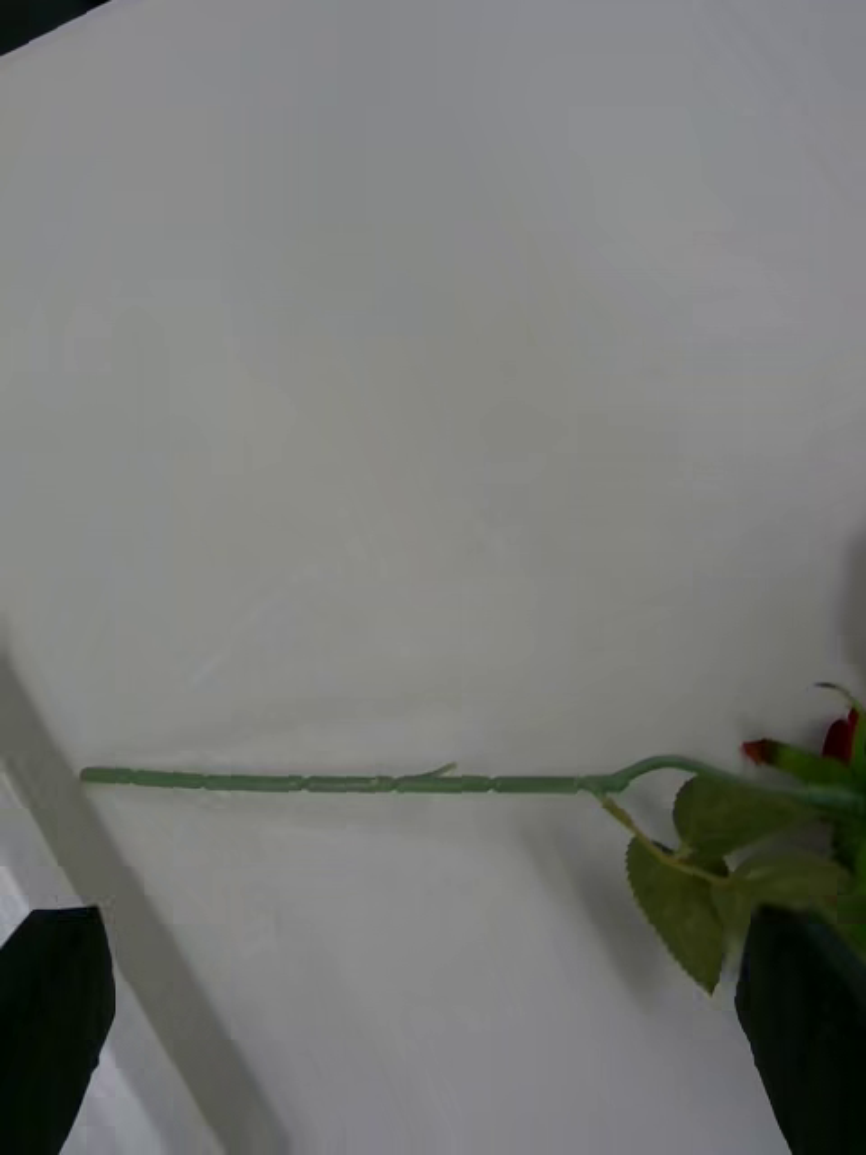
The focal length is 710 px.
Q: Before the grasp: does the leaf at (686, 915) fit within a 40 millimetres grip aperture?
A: yep
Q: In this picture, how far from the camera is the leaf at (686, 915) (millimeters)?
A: Close to 235 millimetres.
